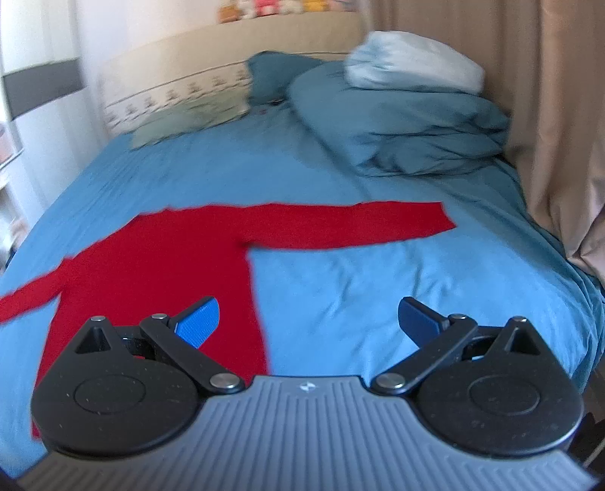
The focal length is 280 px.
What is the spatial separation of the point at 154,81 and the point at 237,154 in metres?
1.022

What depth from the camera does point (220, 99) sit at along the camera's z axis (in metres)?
1.488

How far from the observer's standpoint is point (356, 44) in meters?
1.493

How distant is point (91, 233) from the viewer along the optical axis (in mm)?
715

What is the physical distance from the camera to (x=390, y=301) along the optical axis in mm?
420

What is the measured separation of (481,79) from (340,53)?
3.971 ft

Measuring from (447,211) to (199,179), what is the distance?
2.483ft

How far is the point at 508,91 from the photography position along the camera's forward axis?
0.565m

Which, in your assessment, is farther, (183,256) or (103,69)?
(103,69)

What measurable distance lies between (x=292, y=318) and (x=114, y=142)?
71.79 inches

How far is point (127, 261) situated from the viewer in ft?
1.848

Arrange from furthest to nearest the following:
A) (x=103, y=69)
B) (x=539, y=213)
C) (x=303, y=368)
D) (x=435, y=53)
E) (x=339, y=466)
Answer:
1. (x=103, y=69)
2. (x=435, y=53)
3. (x=539, y=213)
4. (x=303, y=368)
5. (x=339, y=466)

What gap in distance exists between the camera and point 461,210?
578 mm

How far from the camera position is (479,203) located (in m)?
0.573

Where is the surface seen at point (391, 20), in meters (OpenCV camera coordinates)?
(0.395, -1.040, 0.987)

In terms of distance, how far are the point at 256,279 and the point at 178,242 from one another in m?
0.246

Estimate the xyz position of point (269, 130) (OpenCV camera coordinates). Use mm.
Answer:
(-175, -493, 1200)

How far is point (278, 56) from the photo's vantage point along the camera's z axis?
1.397 meters

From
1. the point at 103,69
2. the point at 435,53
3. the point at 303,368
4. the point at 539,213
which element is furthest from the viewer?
the point at 103,69

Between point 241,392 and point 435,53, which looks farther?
point 435,53

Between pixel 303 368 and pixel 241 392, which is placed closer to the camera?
pixel 241 392

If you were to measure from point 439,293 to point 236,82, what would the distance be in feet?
5.339

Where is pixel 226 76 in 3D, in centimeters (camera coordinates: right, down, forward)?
(-49.7, -99.2, 144.8)
